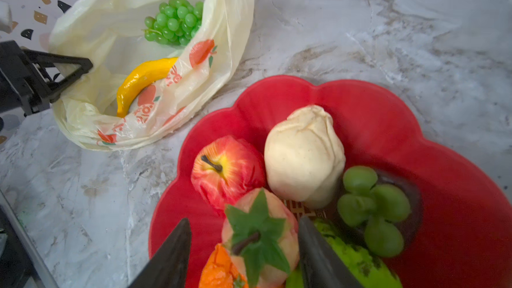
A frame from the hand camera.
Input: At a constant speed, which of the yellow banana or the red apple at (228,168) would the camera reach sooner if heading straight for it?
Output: the red apple
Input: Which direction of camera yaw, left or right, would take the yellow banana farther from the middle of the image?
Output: right
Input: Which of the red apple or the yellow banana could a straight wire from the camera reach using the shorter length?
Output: the red apple
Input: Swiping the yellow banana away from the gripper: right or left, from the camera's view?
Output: left
